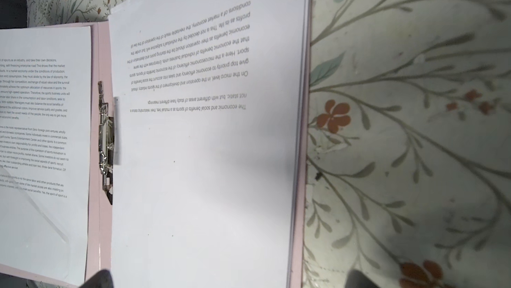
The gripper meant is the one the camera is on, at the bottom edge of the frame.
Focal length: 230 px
<question>From the hand camera, give the sheet at <28, 75>'s vertical offset from the gripper centerline. No need to be exact.</question>
<answer>3 centimeters up</answer>
<question>How far forward is the metal clip at <106, 123>, measured from the fingertips along where the gripper points? No need to be exact.</question>
<answer>Roughly 18 centimeters</answer>
<question>State whether the metal clip at <106, 123> appears left or right of the gripper.</question>
<answer>Left</answer>
<question>At what distance from the camera does the sheet at <28, 75> appear? No need to be exact.</question>
<answer>Roughly 30 centimeters</answer>
